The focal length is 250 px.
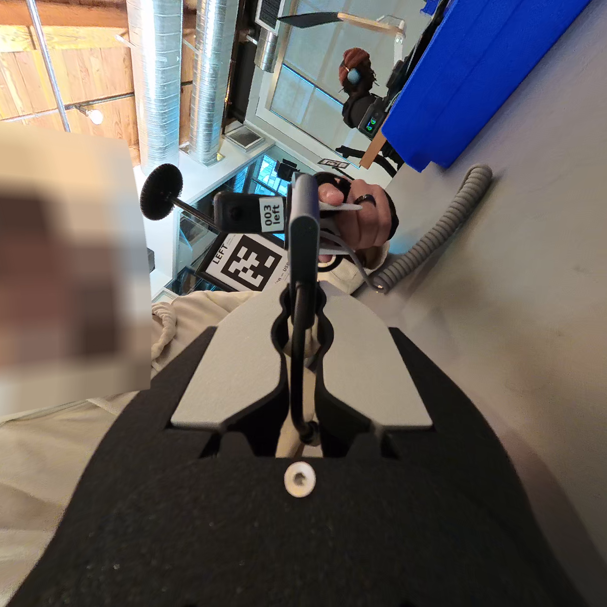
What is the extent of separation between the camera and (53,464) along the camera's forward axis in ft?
0.915

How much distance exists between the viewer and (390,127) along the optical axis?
12.30 inches

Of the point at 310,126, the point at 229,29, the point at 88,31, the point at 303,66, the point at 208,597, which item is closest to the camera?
the point at 208,597

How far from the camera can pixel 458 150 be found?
1.043 ft

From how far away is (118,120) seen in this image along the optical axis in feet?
9.683

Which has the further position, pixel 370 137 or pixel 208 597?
pixel 370 137

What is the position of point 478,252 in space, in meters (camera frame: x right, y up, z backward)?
(0.126, 0.036, -0.183)

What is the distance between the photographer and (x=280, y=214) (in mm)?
314

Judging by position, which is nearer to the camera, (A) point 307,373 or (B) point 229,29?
(A) point 307,373

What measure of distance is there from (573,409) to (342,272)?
300 millimetres

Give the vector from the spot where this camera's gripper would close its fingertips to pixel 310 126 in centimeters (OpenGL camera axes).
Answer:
(14.0, 331.6, -464.4)

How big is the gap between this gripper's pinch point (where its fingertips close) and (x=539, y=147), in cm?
20.3

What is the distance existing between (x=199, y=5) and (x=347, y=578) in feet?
13.179

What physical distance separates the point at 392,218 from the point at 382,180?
522.4cm

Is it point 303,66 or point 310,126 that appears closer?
point 303,66

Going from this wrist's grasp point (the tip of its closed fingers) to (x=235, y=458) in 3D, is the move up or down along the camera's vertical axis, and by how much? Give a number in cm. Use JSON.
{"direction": "down", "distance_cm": 4.3}

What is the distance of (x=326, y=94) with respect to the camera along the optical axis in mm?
4392

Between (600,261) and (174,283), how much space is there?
4.897 metres

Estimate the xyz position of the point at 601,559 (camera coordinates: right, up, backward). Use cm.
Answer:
(7.8, -6.7, -6.7)

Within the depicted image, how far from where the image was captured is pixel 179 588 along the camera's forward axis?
37mm

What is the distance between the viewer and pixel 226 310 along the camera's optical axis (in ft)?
1.668

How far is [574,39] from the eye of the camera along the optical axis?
0.218 m

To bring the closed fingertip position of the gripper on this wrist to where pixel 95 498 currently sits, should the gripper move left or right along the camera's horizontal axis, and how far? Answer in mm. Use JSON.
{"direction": "left", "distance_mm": 40}

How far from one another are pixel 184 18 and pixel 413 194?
4.128 meters

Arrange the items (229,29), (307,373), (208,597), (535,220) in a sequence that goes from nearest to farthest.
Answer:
1. (208,597)
2. (535,220)
3. (307,373)
4. (229,29)

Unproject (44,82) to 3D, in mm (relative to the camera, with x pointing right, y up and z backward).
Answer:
(-2208, 1877, -2167)

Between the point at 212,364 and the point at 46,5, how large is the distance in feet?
11.355
